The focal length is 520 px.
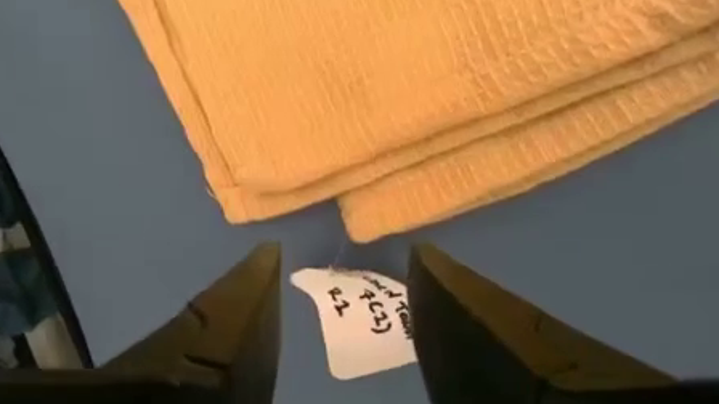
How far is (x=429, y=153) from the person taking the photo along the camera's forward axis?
0.491ft

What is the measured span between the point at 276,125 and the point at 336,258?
4.9cm

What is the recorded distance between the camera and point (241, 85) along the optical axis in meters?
0.17

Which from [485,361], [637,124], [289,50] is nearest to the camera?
[485,361]

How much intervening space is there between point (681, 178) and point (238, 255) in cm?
13.9

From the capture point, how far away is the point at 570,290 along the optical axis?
15.0 centimetres

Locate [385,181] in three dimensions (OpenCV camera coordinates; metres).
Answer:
(0.007, -0.006, 0.158)

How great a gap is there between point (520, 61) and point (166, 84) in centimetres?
12.2

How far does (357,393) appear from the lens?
0.19m

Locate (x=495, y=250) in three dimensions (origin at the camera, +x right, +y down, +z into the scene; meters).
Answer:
(0.038, 0.014, 0.155)

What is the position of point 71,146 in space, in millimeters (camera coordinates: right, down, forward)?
(-129, -25, 217)

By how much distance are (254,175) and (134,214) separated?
0.07 metres

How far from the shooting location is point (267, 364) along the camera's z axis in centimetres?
8.2

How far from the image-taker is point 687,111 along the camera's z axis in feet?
0.42

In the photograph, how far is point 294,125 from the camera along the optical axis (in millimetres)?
169

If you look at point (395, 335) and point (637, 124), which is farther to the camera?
point (395, 335)

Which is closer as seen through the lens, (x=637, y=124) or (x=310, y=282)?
(x=637, y=124)

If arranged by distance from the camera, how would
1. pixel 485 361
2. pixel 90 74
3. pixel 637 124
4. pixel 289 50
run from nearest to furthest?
pixel 485 361, pixel 637 124, pixel 289 50, pixel 90 74

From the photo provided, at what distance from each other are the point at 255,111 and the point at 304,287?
61 millimetres

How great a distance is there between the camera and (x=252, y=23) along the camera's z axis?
0.543 feet

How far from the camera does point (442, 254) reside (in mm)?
102

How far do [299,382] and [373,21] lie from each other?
0.13 meters

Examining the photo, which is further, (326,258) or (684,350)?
(326,258)
